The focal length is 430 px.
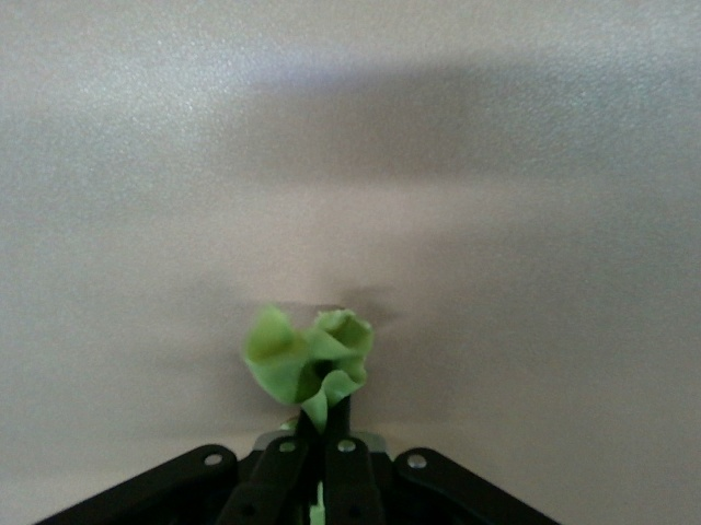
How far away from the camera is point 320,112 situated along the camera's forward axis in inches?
4.96

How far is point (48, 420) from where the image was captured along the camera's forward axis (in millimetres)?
165

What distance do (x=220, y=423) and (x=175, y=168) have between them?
98 millimetres

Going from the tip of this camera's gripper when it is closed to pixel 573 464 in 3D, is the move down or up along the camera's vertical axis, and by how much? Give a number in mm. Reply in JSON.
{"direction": "down", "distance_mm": 19}

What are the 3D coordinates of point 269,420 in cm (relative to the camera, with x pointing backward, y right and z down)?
(-16.4, -3.3, 6.0)

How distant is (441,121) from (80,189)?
0.115 metres

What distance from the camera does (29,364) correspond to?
156 mm

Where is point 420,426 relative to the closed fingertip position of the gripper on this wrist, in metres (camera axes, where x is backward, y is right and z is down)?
(-0.001, 0.036, 0.000)

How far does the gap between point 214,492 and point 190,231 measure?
7.8 cm

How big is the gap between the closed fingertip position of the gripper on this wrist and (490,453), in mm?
67

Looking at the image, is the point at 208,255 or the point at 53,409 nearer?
the point at 208,255

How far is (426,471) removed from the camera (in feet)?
0.346

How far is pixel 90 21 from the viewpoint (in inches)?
4.63

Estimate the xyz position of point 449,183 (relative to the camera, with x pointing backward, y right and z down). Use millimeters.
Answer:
(-133, 30, -26)

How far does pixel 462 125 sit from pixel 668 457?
6.30 inches

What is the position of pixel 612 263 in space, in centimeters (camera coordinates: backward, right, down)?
(-14.2, 8.8, -0.1)

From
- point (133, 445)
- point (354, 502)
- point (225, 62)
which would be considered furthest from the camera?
point (133, 445)

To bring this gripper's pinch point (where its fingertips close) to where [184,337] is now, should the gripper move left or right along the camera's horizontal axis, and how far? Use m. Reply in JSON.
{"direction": "left", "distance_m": 0.051}

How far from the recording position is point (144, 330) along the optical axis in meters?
0.151

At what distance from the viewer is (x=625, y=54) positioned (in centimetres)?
12.1

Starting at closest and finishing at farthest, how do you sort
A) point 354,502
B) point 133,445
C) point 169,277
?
point 354,502, point 169,277, point 133,445

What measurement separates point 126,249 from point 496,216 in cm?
12.2

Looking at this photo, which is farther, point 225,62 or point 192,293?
point 192,293

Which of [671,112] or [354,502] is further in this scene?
[671,112]

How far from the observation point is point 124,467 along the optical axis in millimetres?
173

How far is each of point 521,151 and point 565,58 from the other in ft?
0.091

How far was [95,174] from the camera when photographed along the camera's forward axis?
132mm
